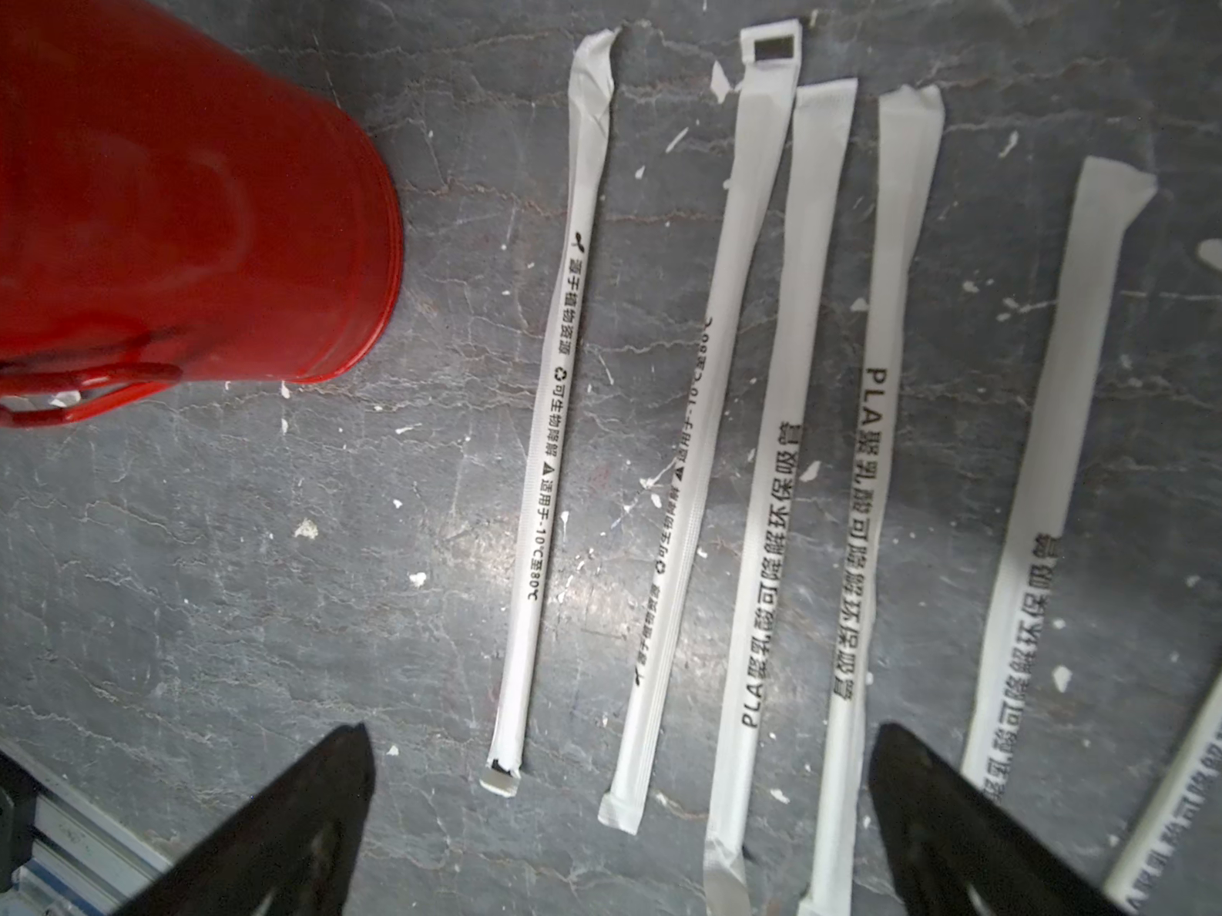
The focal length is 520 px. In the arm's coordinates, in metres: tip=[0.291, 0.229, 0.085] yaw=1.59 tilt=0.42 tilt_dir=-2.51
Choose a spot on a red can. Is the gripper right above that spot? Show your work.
Red can: at (159, 230)
Going straight down, the gripper lands at: (689, 597)
Error right in the image ≈ -0.103 m
Error up in the image ≈ 0.092 m
Image right, in the arm's axes = (cos(yaw), sin(yaw)) = (cos(1.59), sin(1.59)) = (-0.019, 1.000)
Image up, in the arm's axes = (-sin(yaw), cos(yaw)) = (-1.000, -0.019)
Move = error right × image right + error up × image up = -0.103 × (-0.019, 1.000) + 0.092 × (-1.000, -0.019) = (-0.090, -0.105) m
Target = tip + move = (0.291, 0.229) + (-0.090, -0.105) = (0.201, 0.124) m
Distance to move = √((-0.090)² + (-0.105)²) = 0.138 m
Lined up (within 0.02 m)? 0.138 ≥ 0.02, so no
